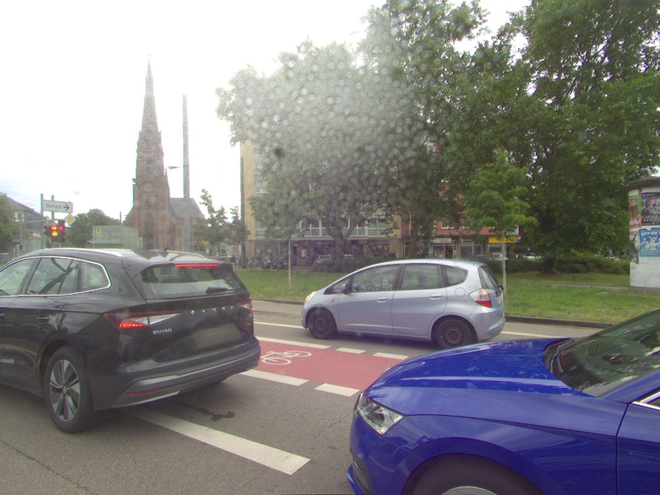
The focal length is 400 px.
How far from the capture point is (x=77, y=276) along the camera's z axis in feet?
12.7

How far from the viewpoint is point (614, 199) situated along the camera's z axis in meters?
22.9

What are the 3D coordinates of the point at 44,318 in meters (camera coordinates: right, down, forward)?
(-2.73, 0.65, 3.82)

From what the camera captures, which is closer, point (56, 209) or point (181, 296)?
point (181, 296)

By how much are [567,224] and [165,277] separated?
27057 millimetres

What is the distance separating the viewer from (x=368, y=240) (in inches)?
2020

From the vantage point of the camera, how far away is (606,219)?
2270 cm

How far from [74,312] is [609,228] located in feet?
83.5

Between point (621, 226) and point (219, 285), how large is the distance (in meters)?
25.9

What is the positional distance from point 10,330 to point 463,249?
55290 mm

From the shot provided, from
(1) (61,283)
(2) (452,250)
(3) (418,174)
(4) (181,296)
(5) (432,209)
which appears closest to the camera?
(4) (181,296)

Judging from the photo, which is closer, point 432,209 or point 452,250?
point 432,209

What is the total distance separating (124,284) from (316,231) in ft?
152

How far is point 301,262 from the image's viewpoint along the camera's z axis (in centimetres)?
5106

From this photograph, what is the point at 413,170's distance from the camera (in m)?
30.7

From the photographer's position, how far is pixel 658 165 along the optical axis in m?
22.7

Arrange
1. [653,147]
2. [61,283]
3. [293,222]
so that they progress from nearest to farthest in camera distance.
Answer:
[61,283]
[293,222]
[653,147]

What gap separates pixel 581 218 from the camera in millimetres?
25442

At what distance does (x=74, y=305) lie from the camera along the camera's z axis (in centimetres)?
360

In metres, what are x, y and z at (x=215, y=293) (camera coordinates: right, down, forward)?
(-1.13, 0.44, 3.96)

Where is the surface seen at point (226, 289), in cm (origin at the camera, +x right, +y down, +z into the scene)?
(-105, 41, 408)

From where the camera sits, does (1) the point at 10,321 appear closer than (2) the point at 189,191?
Yes

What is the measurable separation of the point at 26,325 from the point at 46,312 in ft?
1.00
